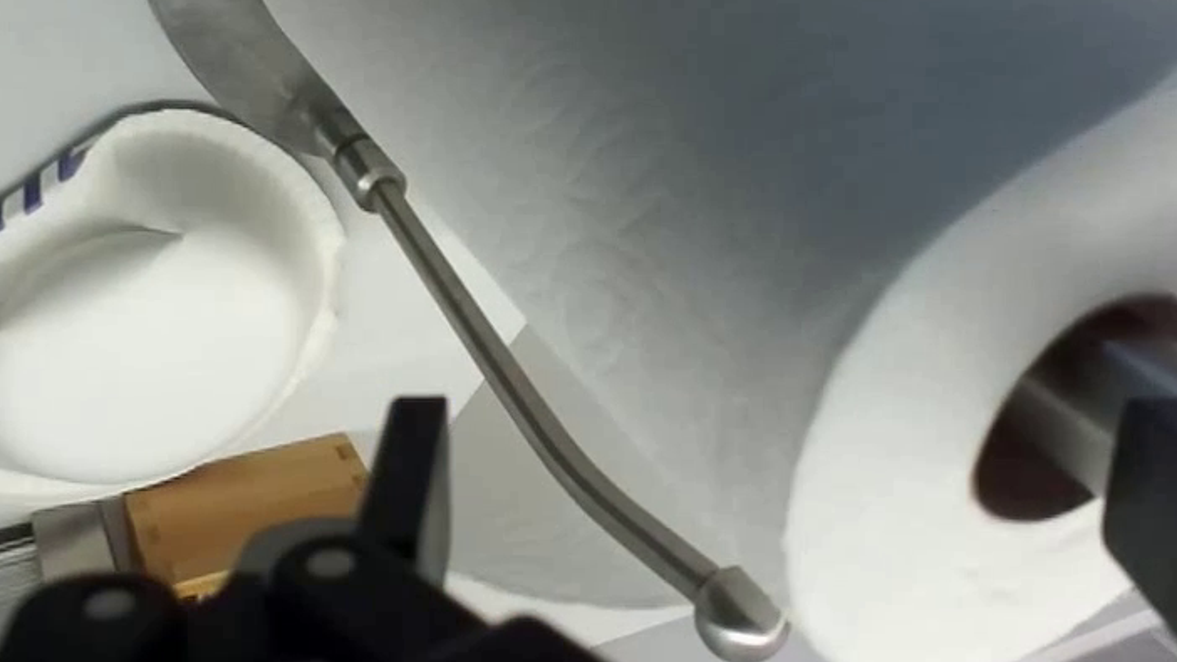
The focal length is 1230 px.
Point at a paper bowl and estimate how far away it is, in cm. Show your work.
Pixel: (134, 319)
Edges: (14, 190), (214, 457)
Size in pixels = √((214 - 14)² + (457 - 190)²) = 334 px
Physical size ≈ 11.1 cm
Distance from the camera = focal length × physical size / size in pixels = 1230 × 11.1 / 334 = 40.9 cm
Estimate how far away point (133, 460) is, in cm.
41.7
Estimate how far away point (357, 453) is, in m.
0.502
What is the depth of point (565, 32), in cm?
20.9
